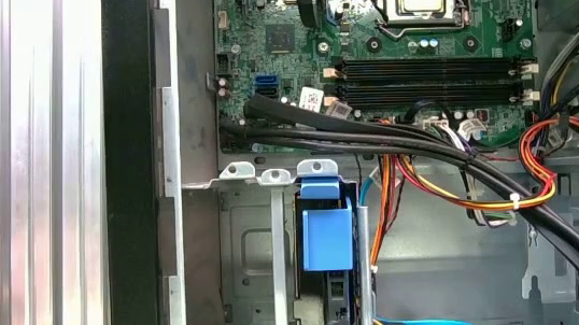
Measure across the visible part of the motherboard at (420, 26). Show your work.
Actual size ≈ 24.4 cm
Endpoints: (215, 26), (532, 26)
Apparent size = 532 - 215 = 317 px
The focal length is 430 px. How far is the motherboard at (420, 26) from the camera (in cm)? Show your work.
Distance from the camera = focal length * actual size / apparent size = 430 * 24.4 / 317 = 33.1 cm
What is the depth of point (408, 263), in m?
0.34
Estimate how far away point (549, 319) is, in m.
0.32
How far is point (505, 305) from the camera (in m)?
0.34
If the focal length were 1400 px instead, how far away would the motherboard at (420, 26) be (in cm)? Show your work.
Distance from the camera = focal length * actual size / apparent size = 1400 * 24.4 / 317 = 107.8 cm
